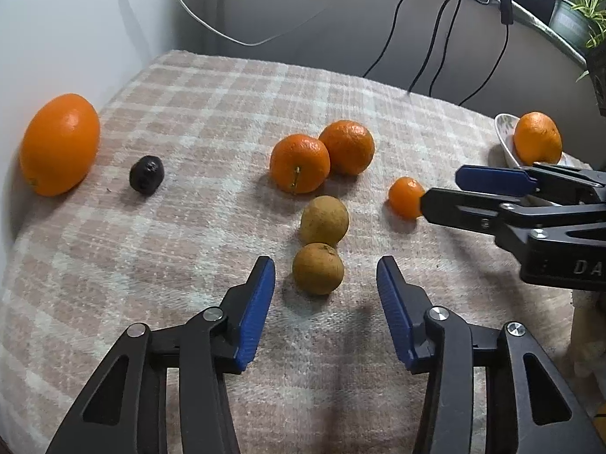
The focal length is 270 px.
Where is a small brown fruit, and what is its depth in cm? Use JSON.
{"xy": [318, 267], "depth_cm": 11.5}
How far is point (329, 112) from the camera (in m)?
0.236
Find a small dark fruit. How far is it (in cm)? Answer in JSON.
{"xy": [148, 172], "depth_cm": 13.7}
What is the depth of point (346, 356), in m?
0.109
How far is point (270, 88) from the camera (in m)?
0.245
